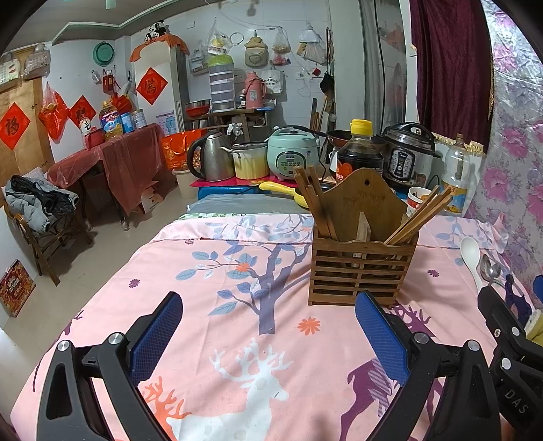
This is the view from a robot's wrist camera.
Judging from the image, how far is the spot at pixel 142,281 from the spot at pixel 156,206 (mm)? Roughly is fine.
=> 1753 mm
Judging from the image, how far is the spot at pixel 342,339 from the spot at pixel 309,410 (mm)? Roughly is fine.
=> 110 mm
Judging from the image, how far is the spot at pixel 350,260 from the spot at pixel 357,118 (mm)? Roughly is fine.
=> 2091 mm
Less than 74 mm between the lens and the spot at pixel 309,410? Write 1 for yes and 0 for no.
=> 0
Depth difference? the spot at pixel 357,118 vs. the spot at pixel 288,133. I need it in mm. Roughly is fine.
=> 1040 mm
Estimate the distance from the camera to the spot at pixel 142,281. I need it in mm. Roughly is fine.
=> 359 mm
